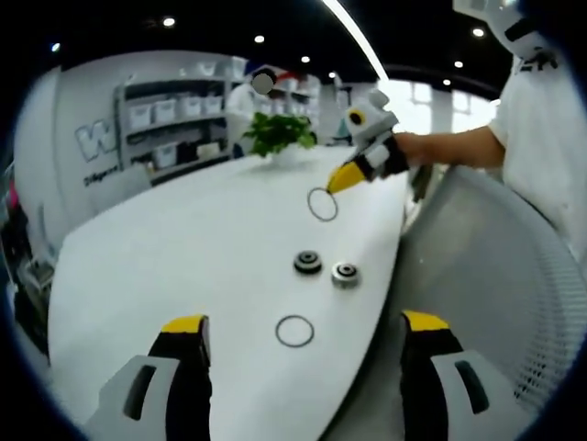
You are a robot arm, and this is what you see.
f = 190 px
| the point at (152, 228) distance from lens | 44.5cm. |
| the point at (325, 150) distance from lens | 155.1cm. |
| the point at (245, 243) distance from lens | 37.4cm. |
